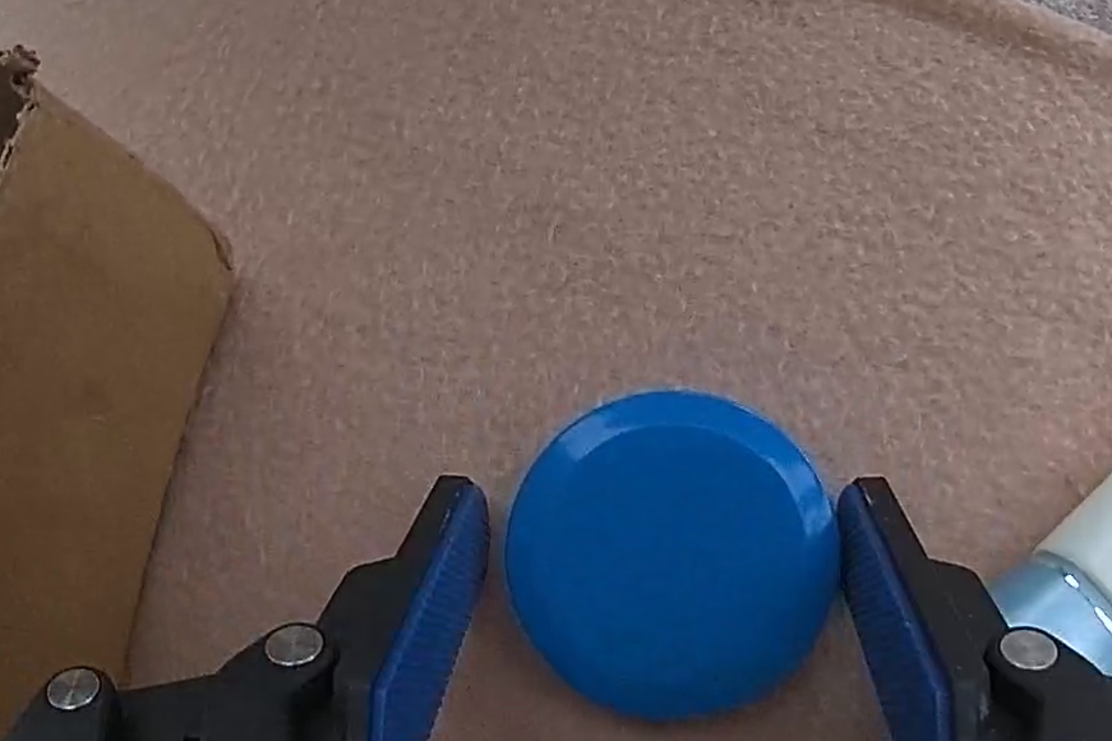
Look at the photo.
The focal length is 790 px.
Operator: If the robot turned its wrist camera as little as possible so that the cardboard box located at column 56, row 373 just slipped out of view, would it turn left or right?
1: left
2: right
Robot: 2
Operator: Suppose another picture is butted against this photo's right edge. Is the cardboard box located at column 56, row 373 nearer that shared border than the opposite edge?
1: yes
2: no
Robot: 2
